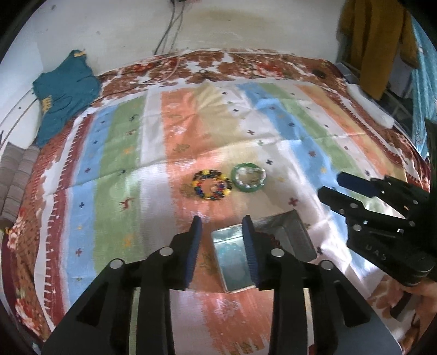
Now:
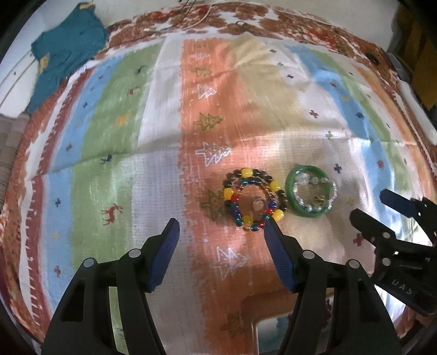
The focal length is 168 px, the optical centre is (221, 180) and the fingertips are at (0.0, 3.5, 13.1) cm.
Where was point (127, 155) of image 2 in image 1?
[135, 169]
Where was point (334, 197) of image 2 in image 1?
[264, 177]
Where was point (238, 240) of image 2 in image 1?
[204, 208]
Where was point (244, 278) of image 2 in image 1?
[210, 229]
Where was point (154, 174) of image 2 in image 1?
[153, 177]
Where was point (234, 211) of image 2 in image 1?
[199, 192]
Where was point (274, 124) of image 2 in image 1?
[221, 143]
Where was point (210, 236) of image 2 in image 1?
[187, 206]
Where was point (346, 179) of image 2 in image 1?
[276, 167]
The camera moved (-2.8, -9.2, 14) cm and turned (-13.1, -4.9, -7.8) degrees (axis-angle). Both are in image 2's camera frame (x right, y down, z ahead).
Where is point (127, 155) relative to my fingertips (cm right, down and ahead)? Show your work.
Same point in image 1: (135, 169)
Lens distortion: large, but it has little effect on this depth
Without the rotation = (135, 169) rotated by (13.1, 4.9, 7.8) degrees = (154, 119)
Disparity in y = 119 - 155 = -36 px
Pixels from centre = 119 - 180 = -61 px
Depth = (focal length * move down - pixels from centre * move ahead) / disparity = (168 * (-9.2) - (-61) * 14) / (-36) = (-1545.6 - (-854)) / (-36) = -691.6 / (-36) = 19.2 cm
Right of the camera ~ -12.2 cm
Down from the camera ~ -3.2 cm
Offset = (right, down, depth) - fingertips = (-12.2, -3.2, 19.2) - (0.0, 3.5, 13.1) = (-12.2, -6.7, 6.1) cm
Between the fingers? no
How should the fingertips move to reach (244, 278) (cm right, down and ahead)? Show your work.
Same point in image 1: (210, 229)
Lens distortion: too large to triangulate
Depth ~ 16.5 cm
Right of the camera ~ 2.5 cm
Down from the camera ~ 11.1 cm
Offset = (right, down, depth) - fingertips = (2.5, 11.1, 16.5) - (0.0, 3.5, 13.1) = (2.5, 7.6, 3.4) cm
Between the fingers? no
